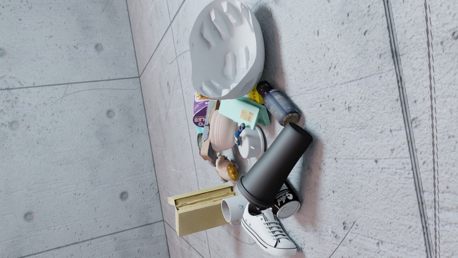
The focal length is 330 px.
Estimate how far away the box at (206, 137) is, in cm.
118.9
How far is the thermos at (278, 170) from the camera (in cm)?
82.0
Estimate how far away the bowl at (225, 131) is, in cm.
115.0
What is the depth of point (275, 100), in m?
0.844
